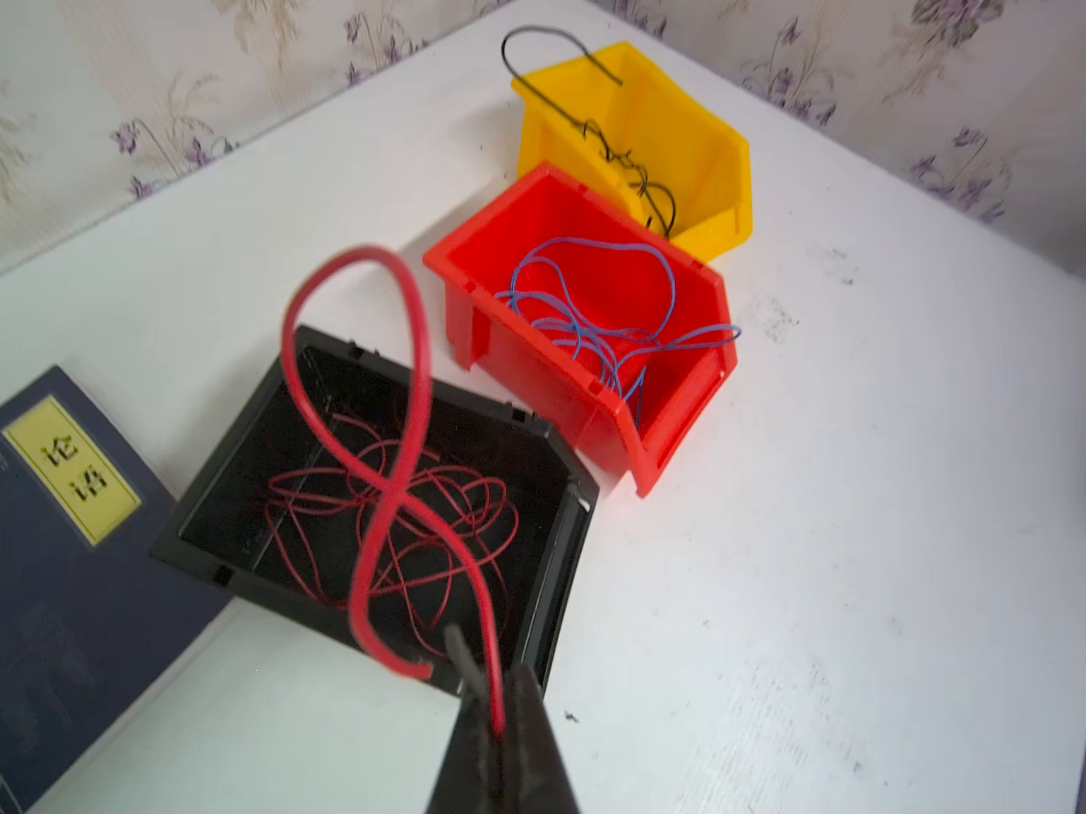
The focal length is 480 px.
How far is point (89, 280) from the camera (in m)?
0.338
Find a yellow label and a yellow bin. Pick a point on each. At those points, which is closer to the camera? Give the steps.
Yellow label: at (74, 469), depth ≈ 27.0 cm
Yellow bin: at (691, 151), depth ≈ 38.3 cm
Compare the depths: 27.0 < 38.3
Closer to the camera: yellow label
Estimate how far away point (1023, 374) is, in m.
0.388
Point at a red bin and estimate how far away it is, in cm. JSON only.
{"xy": [549, 207], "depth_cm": 33.1}
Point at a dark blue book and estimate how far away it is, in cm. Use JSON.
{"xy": [32, 619], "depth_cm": 23.9}
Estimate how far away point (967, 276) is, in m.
0.432
